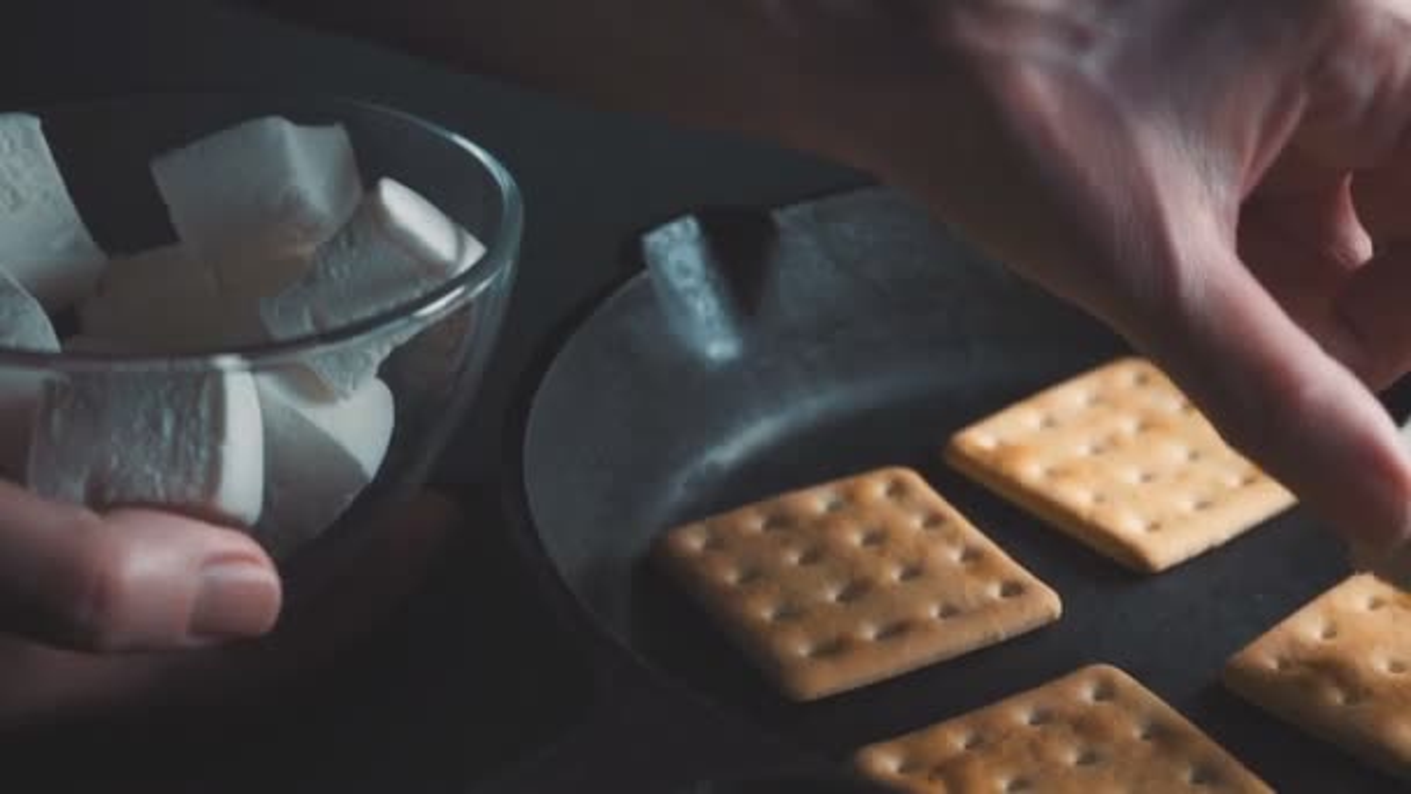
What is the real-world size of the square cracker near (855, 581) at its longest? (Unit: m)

0.077 m

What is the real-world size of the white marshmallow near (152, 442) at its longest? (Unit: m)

0.035 m

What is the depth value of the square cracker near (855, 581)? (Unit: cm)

54.6 cm

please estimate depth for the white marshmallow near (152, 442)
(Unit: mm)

428 mm

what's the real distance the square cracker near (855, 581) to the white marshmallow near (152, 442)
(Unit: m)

0.166 m

